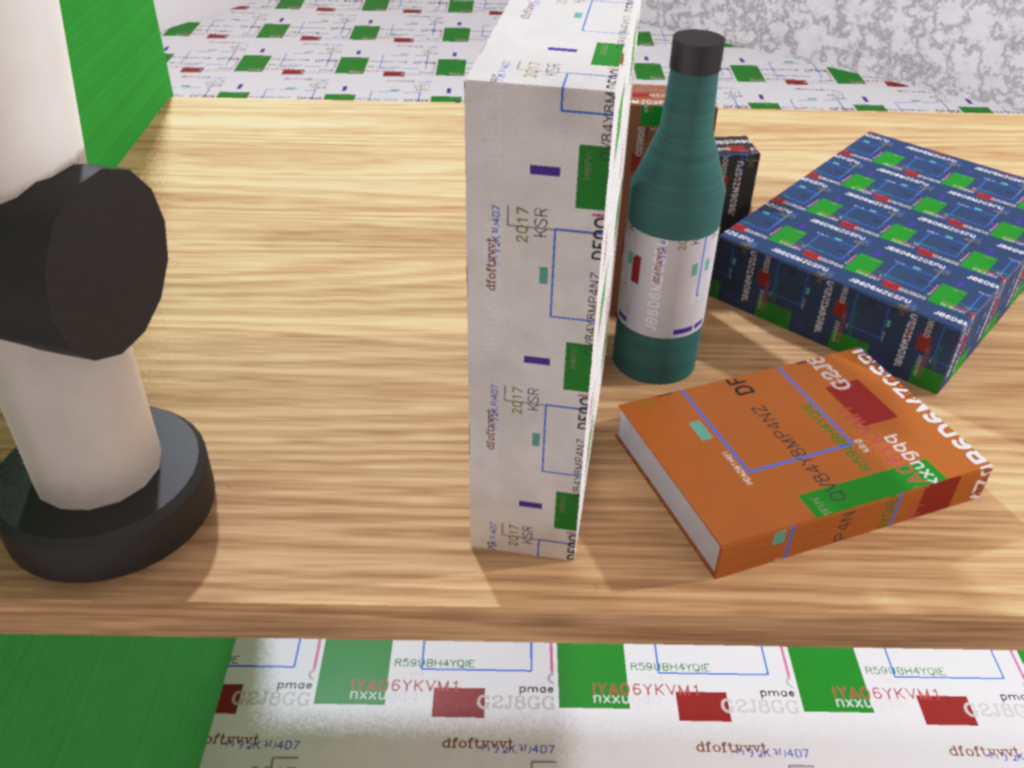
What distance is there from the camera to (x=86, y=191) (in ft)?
1.346

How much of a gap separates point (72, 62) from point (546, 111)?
61.9cm

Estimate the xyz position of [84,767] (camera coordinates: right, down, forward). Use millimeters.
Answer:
(-394, 353, 863)

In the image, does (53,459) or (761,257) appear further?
(761,257)

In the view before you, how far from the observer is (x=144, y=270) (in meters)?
0.462

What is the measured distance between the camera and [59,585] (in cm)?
51.1

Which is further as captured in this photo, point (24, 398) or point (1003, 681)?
point (1003, 681)

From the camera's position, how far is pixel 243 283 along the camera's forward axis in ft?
2.464

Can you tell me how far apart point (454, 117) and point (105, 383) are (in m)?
0.633

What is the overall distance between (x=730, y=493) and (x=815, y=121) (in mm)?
637

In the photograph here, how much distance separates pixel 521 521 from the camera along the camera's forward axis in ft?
1.698

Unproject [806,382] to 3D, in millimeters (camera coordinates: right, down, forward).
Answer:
(195, -1, 621)

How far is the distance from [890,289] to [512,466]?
33.2 cm

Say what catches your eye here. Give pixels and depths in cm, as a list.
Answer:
- bottle (673,222): 57.9 cm

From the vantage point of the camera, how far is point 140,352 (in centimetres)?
67.7

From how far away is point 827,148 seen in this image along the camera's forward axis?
3.192ft

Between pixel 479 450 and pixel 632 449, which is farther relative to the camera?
pixel 632 449

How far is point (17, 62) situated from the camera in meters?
0.382
